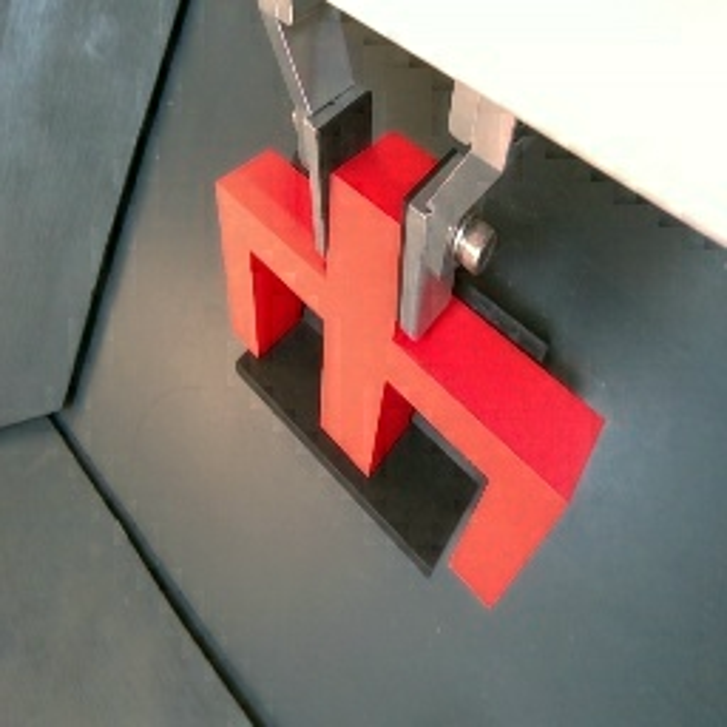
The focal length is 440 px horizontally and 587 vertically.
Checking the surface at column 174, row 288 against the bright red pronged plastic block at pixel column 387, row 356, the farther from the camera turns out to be the surface at column 174, row 288.
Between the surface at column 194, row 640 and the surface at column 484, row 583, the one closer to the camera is the surface at column 484, row 583.
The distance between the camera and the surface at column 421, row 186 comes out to 11.4 cm.
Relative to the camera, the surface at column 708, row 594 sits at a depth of 17.4 cm.
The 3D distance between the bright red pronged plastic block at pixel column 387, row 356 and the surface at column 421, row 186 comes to 5.1 cm.
